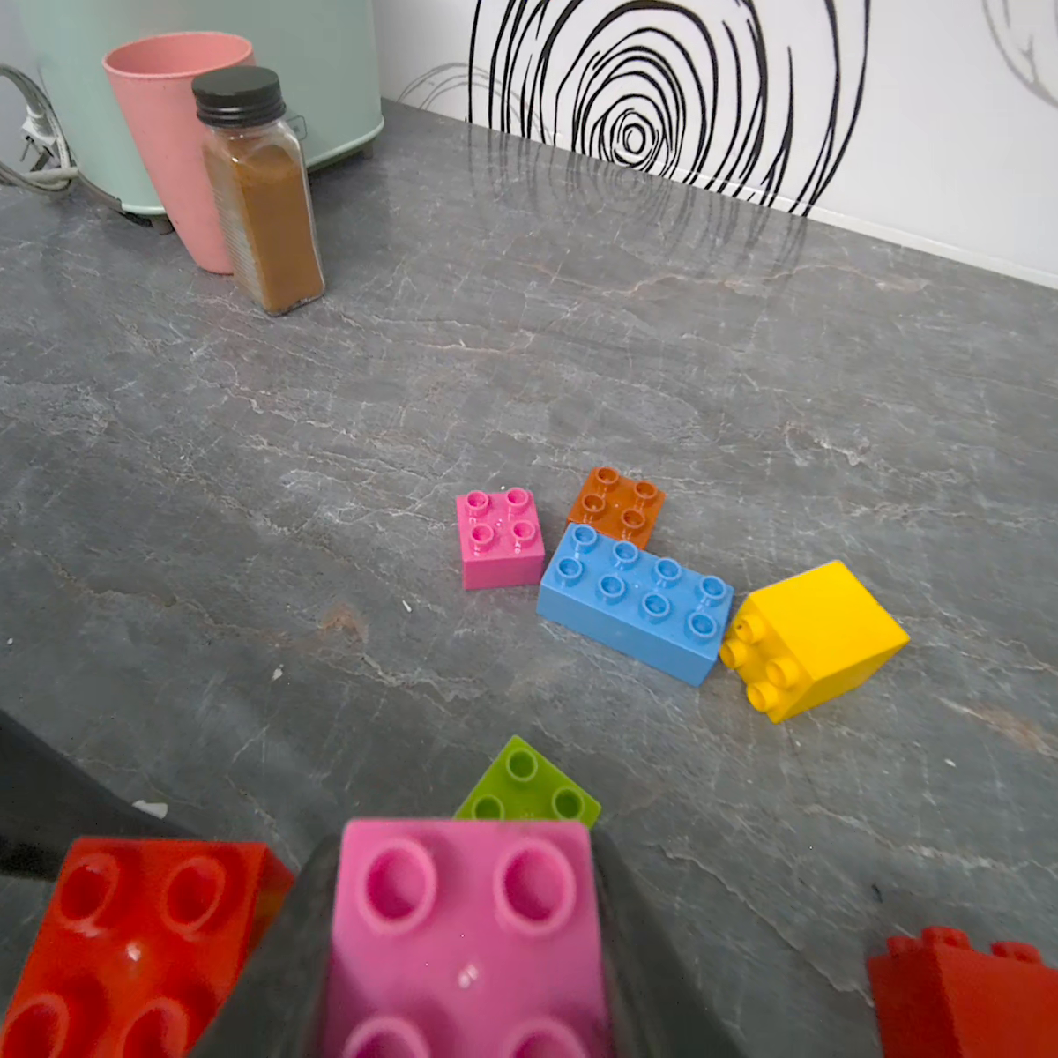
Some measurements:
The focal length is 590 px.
**camera to the yellow brick at <809, 637> distance pls
I need it in inches.**
about 7.4 in

**How wide does the long blue brick at <657, 611> measure? I need it in inches.**
about 1.4 in

**Longest visible extent of the long blue brick at <657, 611>? I need it in inches.**
about 2.4 in

**I need to know which of the pink square brick at <463, 923> and the long blue brick at <657, 611> is farther from the camera.**
the long blue brick

